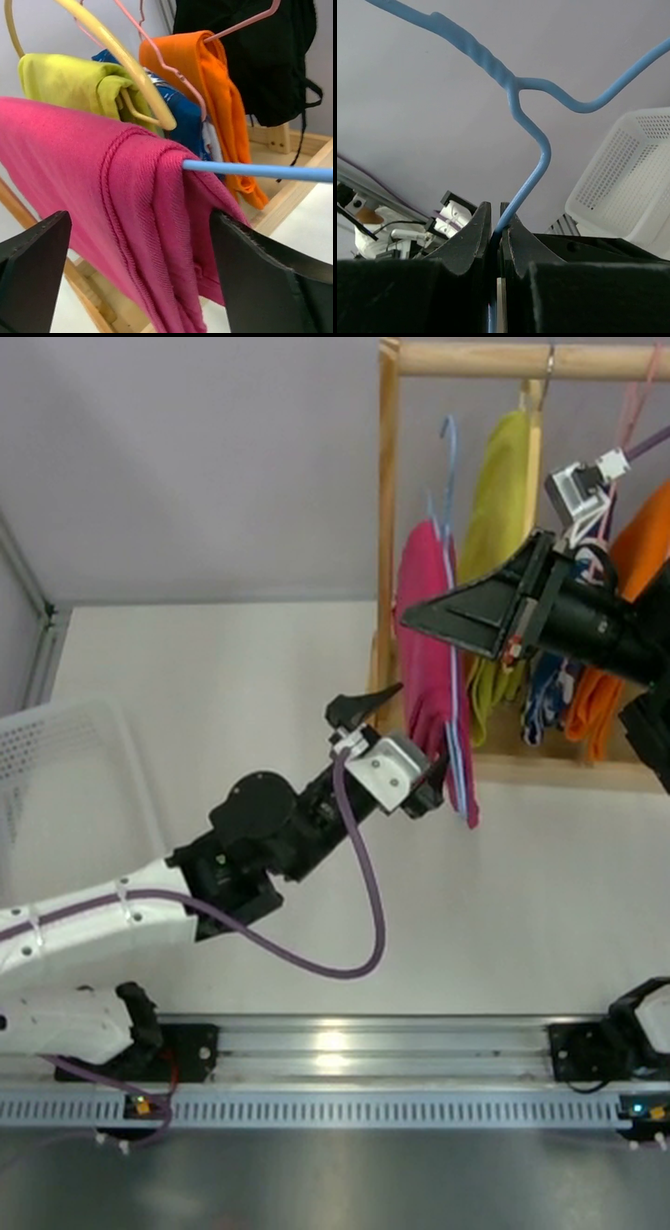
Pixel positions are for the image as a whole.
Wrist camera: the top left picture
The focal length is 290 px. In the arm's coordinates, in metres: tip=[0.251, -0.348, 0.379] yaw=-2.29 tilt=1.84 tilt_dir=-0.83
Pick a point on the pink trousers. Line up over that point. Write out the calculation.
Pink trousers: pixel (103, 195)
Where the gripper would land: (139, 217)
Error right in the image ≈ -0.011 m
Error up in the image ≈ 0.001 m
Image right, in the arm's axes = (cos(yaw), sin(yaw)) = (cos(-2.29), sin(-2.29)) = (-0.659, -0.752)
Image up, in the arm's axes = (-sin(yaw), cos(yaw)) = (0.752, -0.659)
Move = error right × image right + error up × image up = -0.011 × (-0.659, -0.752) + 0.001 × (0.752, -0.659) = (0.008, 0.008) m
New position = tip + move = (0.251, -0.348) + (0.008, 0.008) = (0.259, -0.340) m
Distance to move = √(0.008² + 0.008²) = 0.011 m
Lined up before the move (within 0.02 m)? 0.011 < 0.02, so yes
